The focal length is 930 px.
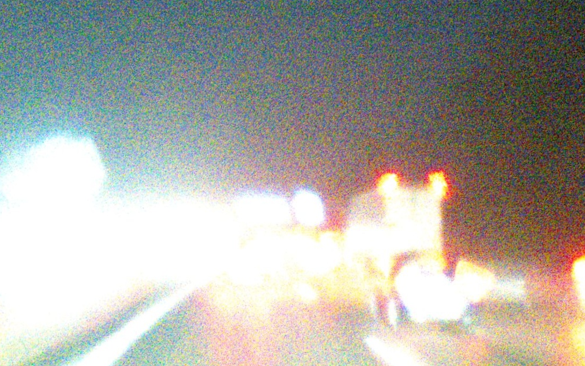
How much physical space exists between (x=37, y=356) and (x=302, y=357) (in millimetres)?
3505

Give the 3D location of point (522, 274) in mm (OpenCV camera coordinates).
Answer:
(3892, 1479, 15813)

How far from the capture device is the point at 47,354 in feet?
40.6

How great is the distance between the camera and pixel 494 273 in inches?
626

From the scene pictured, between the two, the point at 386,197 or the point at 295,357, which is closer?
the point at 295,357

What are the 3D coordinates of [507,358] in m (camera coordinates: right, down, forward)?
(2.98, 2.32, 12.89)

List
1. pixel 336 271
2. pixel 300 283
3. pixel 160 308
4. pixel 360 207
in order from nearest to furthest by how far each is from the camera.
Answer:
pixel 160 308 → pixel 300 283 → pixel 360 207 → pixel 336 271

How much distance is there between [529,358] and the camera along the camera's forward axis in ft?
41.6

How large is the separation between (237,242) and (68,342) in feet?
50.5

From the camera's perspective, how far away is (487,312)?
51.8 feet

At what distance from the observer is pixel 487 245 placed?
1614 cm

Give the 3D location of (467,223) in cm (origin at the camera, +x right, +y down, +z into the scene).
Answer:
(767, 170, 4113)

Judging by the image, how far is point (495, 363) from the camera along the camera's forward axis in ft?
39.6

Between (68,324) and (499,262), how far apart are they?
730 cm

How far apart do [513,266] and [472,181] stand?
25517 millimetres

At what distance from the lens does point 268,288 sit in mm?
29474

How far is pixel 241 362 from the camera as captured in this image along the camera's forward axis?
1184 cm

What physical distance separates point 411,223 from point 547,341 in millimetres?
26701

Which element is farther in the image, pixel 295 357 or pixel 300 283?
pixel 300 283

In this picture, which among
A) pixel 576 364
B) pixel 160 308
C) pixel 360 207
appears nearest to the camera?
pixel 576 364

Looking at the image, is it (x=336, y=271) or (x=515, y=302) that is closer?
(x=515, y=302)

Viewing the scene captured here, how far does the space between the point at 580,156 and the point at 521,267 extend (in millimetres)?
37998

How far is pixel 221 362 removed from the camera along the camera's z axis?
12.1 metres
